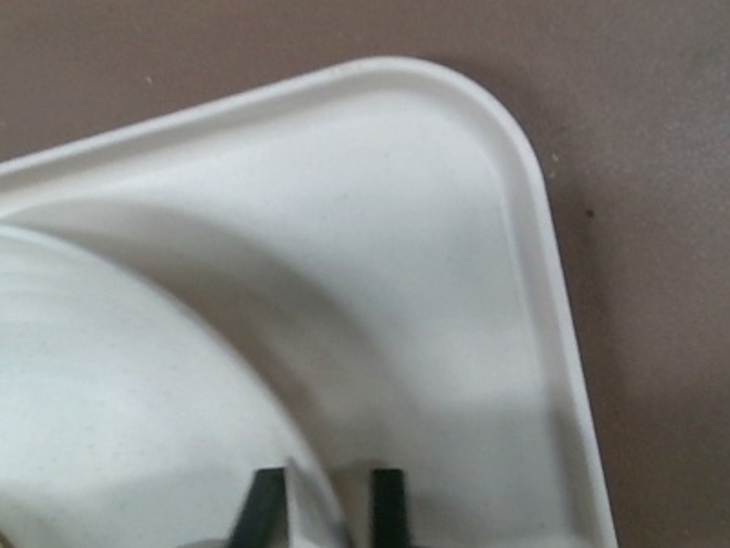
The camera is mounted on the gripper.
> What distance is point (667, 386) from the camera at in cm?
~14.8 centimetres
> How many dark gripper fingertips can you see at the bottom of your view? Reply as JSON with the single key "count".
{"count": 2}
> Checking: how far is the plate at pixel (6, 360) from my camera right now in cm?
~18.3 centimetres
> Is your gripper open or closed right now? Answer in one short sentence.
My gripper is open, with a gap between its fingertips.
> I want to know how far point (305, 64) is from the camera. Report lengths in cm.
~16.2 centimetres
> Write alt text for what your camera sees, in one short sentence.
A round white dish sits on a white tray with a rounded corner, on a brown surface.
